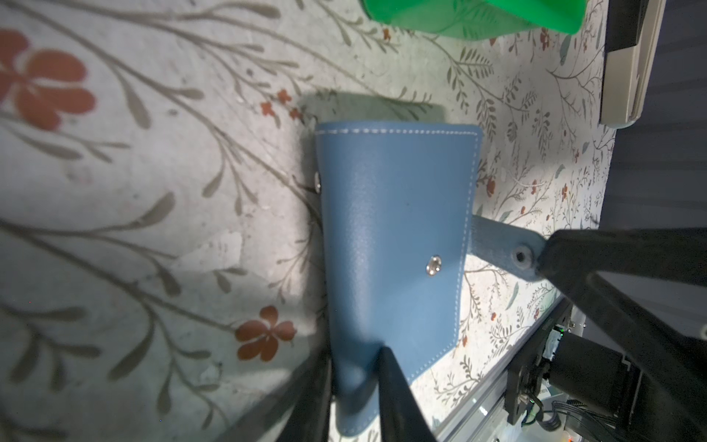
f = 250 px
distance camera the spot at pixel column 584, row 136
roughly 28.5cm

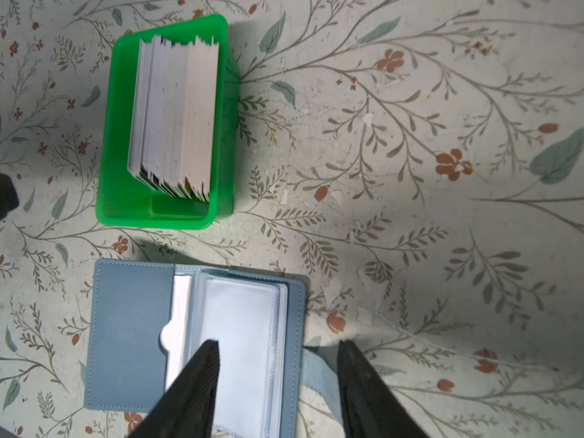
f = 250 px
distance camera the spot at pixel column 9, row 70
roughly 26.6cm

